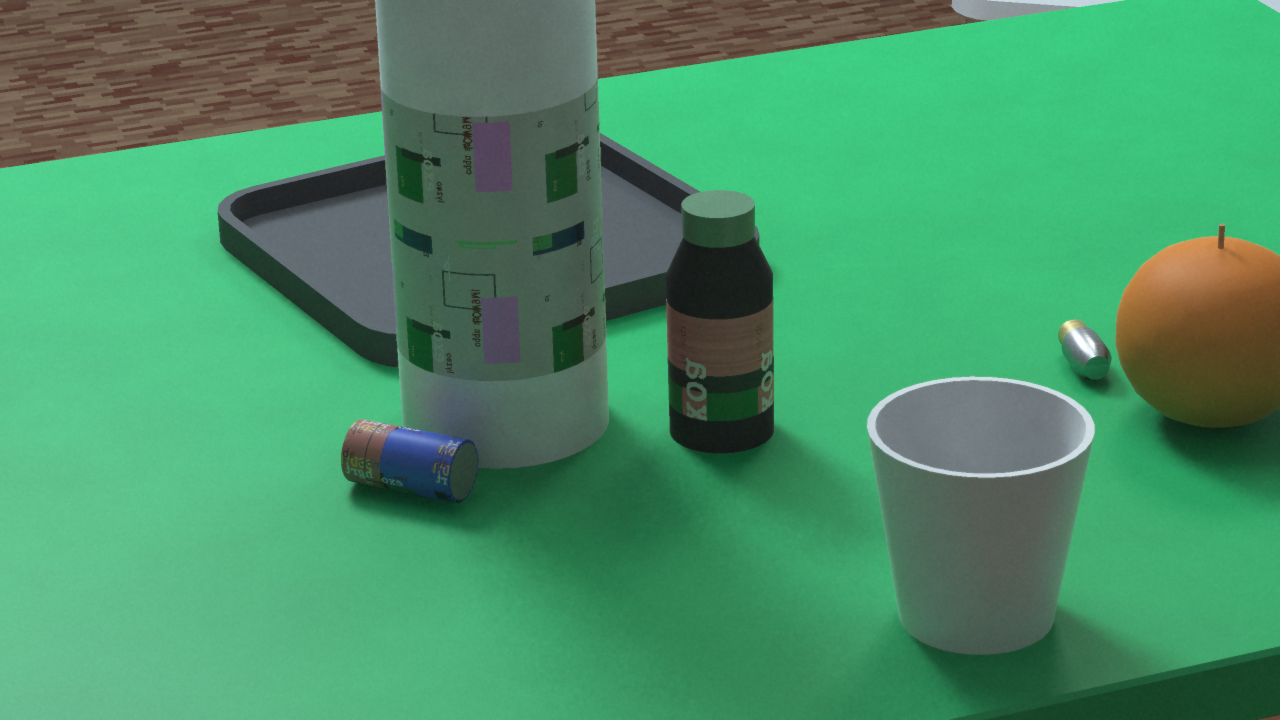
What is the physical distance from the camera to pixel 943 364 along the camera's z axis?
139.0cm

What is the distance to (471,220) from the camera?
1263mm

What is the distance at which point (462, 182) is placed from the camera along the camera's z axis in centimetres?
125.7

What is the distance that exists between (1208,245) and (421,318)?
1.068 feet

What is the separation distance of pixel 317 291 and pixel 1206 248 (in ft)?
1.321

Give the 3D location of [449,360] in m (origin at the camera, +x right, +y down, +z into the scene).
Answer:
(-0.078, 0.000, 1.294)

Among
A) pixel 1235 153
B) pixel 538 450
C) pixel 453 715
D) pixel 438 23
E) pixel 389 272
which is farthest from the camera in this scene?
pixel 1235 153

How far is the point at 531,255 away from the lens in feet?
4.175

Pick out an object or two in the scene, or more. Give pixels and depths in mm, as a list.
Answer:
- battery [409, 460]: 1275 mm
- plug [1084, 350]: 1364 mm

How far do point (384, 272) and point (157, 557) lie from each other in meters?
0.278

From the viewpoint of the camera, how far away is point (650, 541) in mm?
1249

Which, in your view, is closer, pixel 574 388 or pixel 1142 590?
pixel 1142 590

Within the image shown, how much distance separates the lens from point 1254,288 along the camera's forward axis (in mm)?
1286

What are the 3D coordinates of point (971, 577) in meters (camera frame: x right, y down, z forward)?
(0.120, 0.079, 1.145)

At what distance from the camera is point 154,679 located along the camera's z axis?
3.816 feet

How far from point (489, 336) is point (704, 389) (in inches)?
3.65

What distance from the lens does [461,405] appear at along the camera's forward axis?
1.301 meters

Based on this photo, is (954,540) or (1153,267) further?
(1153,267)
